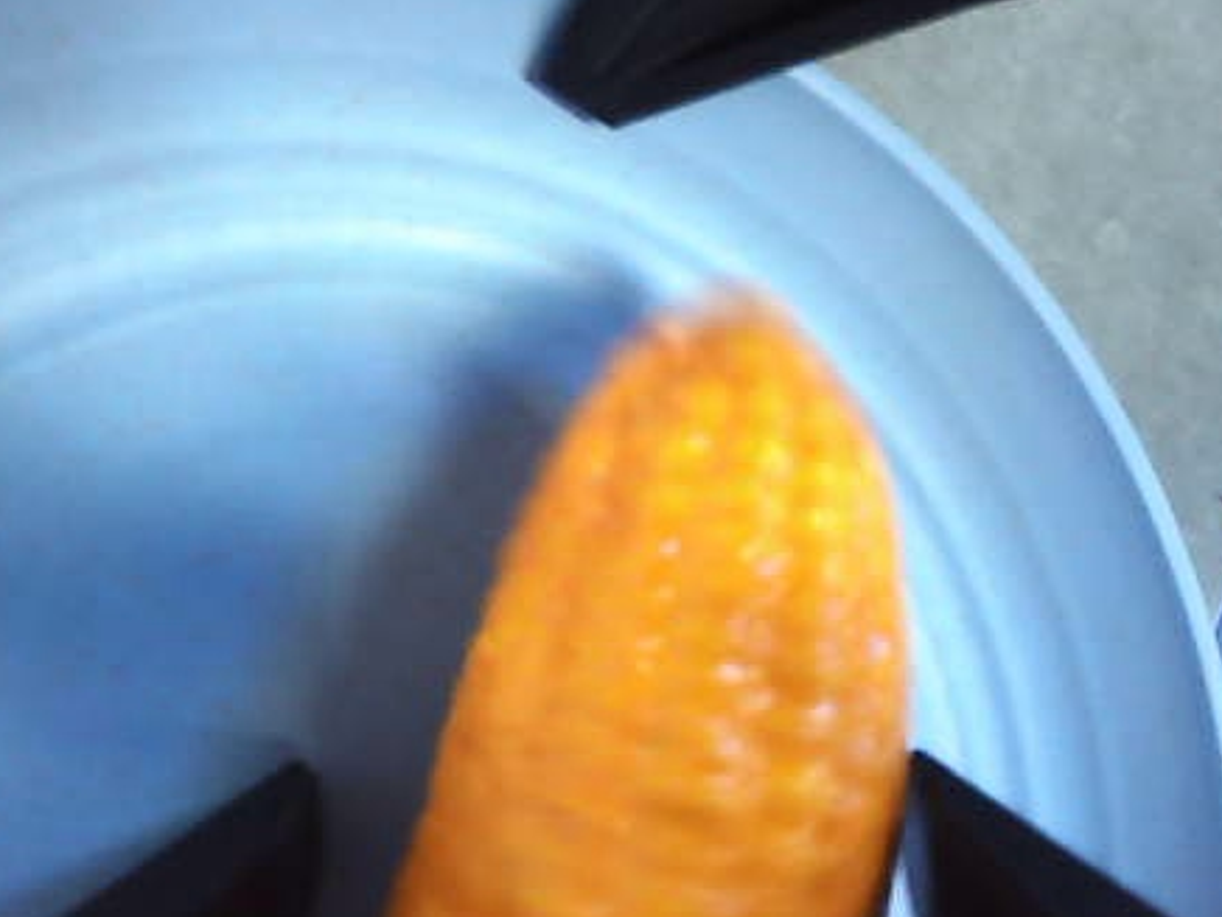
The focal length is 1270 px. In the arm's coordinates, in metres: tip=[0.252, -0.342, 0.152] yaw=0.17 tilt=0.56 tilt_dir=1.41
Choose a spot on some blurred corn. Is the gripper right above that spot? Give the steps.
Blurred corn: pixel (662, 741)
Where the gripper would land: (622, 792)
Error right in the picture ~ 0.000 m
Error up in the picture ~ 0.005 m
Picture right, in the arm's axes = (cos(yaw), sin(yaw)) = (cos(0.17), sin(0.17)) = (0.986, 0.169)
Picture up, in the arm's axes = (-sin(yaw), cos(yaw)) = (-0.169, 0.986)
Move = error right * picture right + error up * picture up = 0.000 * (0.986, 0.169) + 0.005 * (-0.169, 0.986) = (-0.001, 0.005) m
Target = tip + move = (0.252, -0.342) + (-0.001, 0.005) = (0.251, -0.337) m
Length of the move = sqrt((-0.001)**2 + 0.005**2) = 0.005 m
Lined up (within 0.02 m)? 0.005 < 0.02, so yes
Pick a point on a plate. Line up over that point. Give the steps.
Plate: pixel (35, 374)
Where the gripper would land: (622, 792)
Error right in the picture ~ -0.058 m
Error up in the picture ~ 0.040 m
Picture right, in the arm's axes = (cos(yaw), sin(yaw)) = (cos(0.17), sin(0.17)) = (0.986, 0.169)
Picture up, in the arm's axes = (-sin(yaw), cos(yaw)) = (-0.169, 0.986)
Move = error right * picture right + error up * picture up = -0.058 * (0.986, 0.169) + 0.040 * (-0.169, 0.986) = (-0.064, 0.030) m
Target = tip + move = (0.252, -0.342) + (-0.064, 0.030) = (0.188, -0.312) m
Length of the move = sqrt((-0.064)**2 + 0.030**2) = 0.071 m
Already lined up (within 0.02 m)? 0.071 >= 0.02, so no
